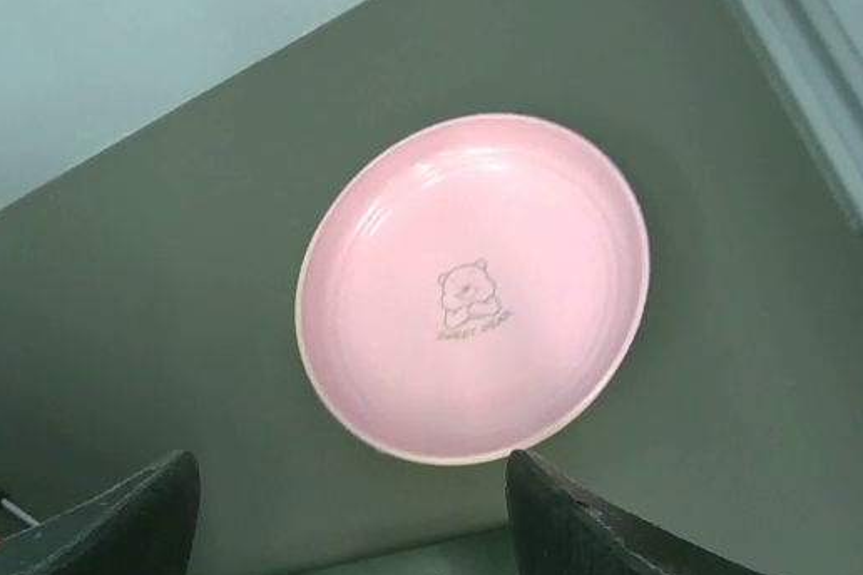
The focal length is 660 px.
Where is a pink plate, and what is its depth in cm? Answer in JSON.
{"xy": [474, 278], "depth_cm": 37.5}
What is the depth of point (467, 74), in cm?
42.2
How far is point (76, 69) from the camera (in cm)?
46.9
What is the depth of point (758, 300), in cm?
32.6
